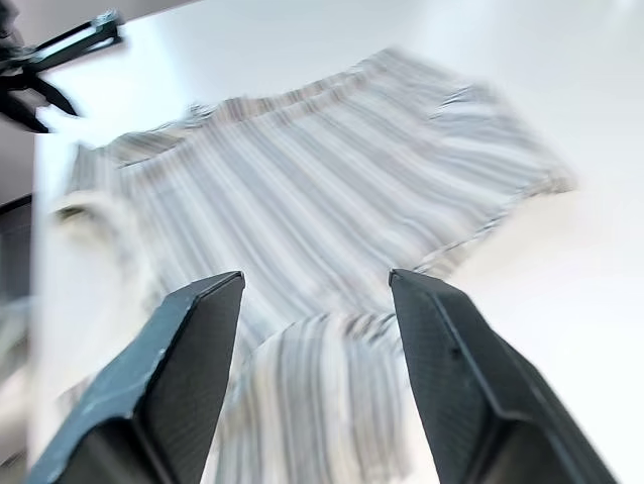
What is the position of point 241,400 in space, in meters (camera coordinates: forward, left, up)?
(0.168, 0.045, -0.089)

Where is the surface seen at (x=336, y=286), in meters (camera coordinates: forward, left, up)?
(0.220, -0.011, -0.032)

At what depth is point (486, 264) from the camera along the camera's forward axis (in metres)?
0.22

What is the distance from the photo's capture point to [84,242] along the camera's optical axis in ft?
0.88

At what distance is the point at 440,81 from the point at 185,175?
327mm

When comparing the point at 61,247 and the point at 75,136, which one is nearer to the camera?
the point at 61,247

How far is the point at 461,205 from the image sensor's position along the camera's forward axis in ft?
0.85

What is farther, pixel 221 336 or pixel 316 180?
pixel 316 180

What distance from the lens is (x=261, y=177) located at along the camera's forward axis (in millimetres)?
306

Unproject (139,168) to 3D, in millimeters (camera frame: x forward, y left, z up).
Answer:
(324, 190, 76)

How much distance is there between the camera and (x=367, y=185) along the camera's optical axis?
288mm

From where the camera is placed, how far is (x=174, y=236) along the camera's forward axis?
0.26m

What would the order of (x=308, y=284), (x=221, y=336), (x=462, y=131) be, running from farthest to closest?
(x=462, y=131) > (x=308, y=284) > (x=221, y=336)

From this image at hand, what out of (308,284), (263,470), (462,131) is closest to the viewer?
(263,470)

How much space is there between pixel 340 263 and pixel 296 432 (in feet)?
0.39

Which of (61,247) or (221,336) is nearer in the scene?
(221,336)

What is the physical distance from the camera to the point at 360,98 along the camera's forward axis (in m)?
0.38

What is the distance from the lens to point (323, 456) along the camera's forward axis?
0.482 feet

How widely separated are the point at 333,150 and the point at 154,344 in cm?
29.2

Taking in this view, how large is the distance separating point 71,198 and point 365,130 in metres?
0.30

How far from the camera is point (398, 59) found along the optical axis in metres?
0.45

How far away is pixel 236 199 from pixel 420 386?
0.25 metres

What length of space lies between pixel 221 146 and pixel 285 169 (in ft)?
0.28
